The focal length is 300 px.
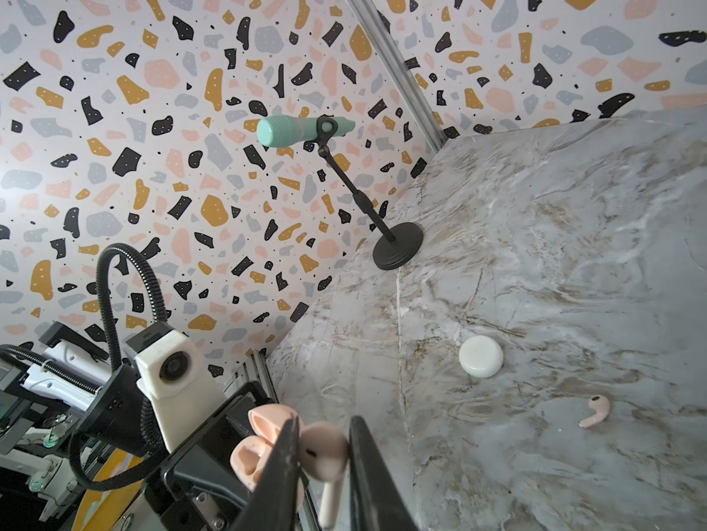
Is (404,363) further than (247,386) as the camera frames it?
Yes

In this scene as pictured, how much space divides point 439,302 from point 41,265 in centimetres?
75.4

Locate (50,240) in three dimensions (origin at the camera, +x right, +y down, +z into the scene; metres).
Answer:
(-0.597, -0.047, 0.525)

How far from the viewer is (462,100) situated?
2.340 ft

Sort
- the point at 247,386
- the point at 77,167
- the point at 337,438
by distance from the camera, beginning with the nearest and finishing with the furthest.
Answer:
the point at 337,438 < the point at 247,386 < the point at 77,167

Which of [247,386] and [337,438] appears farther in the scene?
[247,386]

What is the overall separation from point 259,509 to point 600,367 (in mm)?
372

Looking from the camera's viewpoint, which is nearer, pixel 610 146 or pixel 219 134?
pixel 610 146

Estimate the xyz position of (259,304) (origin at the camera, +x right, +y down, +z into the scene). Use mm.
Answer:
(-245, 94, 745)

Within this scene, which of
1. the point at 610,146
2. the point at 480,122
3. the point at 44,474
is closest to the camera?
the point at 610,146

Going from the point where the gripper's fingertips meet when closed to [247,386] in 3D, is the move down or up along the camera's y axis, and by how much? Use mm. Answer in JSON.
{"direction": "down", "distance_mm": 50}

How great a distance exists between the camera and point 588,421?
296 mm

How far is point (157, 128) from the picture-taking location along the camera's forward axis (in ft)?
1.869

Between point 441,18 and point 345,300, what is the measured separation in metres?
0.559

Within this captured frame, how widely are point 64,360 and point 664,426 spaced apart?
0.595 meters

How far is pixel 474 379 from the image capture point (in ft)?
1.261

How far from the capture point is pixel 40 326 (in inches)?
21.46

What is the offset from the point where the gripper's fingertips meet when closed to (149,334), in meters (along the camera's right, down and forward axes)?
(-0.136, -0.003, 0.106)

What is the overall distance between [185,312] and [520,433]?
0.668 metres

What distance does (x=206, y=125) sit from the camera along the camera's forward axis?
0.608 m

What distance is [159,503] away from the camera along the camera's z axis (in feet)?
0.622

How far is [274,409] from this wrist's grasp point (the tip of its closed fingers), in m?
0.094

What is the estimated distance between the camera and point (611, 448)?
0.922 feet

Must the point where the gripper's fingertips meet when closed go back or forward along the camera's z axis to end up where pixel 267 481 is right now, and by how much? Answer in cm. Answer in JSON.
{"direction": "back", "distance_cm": 2.8}

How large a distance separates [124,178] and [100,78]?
17.2cm

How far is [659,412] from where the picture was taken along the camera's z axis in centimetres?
27.8

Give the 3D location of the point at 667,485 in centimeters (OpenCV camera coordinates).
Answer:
(23.5, 15.5, 25.2)
